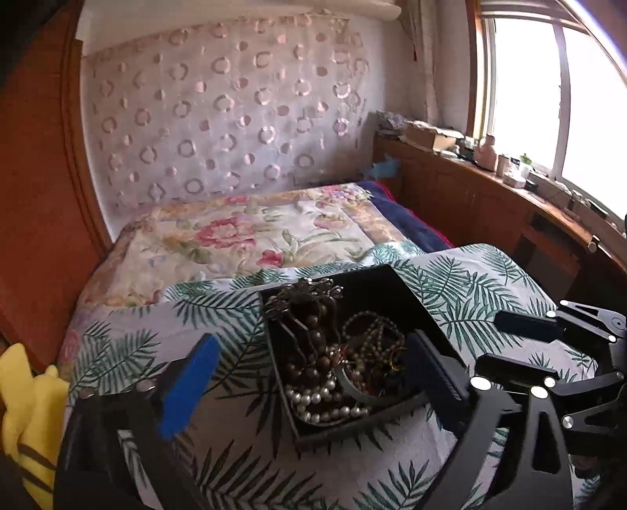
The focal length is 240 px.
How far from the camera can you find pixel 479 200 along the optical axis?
3.663 ft

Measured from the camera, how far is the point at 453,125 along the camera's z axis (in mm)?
1477

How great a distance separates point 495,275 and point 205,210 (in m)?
1.224

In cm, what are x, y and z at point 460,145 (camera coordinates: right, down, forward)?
(110.1, -90.2, 138.5)

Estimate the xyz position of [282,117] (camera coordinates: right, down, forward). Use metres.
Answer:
(-0.237, -1.166, 1.618)

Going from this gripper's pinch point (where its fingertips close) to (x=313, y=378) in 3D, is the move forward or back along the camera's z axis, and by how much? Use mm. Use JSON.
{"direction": "forward", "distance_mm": 39}

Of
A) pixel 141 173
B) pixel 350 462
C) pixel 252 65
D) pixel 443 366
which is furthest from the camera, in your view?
pixel 141 173

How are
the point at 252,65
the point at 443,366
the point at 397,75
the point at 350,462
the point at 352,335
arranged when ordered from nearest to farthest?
1. the point at 443,366
2. the point at 350,462
3. the point at 352,335
4. the point at 252,65
5. the point at 397,75

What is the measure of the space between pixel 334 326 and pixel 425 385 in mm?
139

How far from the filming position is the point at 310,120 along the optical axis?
1686mm

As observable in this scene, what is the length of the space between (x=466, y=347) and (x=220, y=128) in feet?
6.339

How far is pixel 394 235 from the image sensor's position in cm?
93.6

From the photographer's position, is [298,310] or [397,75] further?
[397,75]

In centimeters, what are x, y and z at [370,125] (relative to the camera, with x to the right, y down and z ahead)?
(51.5, -126.6, 185.3)

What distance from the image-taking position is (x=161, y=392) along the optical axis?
0.205 feet

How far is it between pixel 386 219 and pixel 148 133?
1.794 m

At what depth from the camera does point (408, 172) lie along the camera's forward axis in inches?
64.92

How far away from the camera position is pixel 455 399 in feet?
0.204

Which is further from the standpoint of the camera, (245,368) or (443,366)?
(245,368)

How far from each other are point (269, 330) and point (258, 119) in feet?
6.132

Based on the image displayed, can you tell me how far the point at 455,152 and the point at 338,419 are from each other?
6.029ft

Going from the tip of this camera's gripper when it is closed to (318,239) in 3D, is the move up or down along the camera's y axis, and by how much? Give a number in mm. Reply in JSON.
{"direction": "up", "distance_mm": 138}

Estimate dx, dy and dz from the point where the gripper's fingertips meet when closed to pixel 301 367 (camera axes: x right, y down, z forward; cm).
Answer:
(-0.9, 4.5, 5.0)

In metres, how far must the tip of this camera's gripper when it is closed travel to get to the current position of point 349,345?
0.085

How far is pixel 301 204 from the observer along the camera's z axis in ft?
3.844

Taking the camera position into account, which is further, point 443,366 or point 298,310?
point 298,310

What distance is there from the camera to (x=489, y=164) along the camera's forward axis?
115.1cm
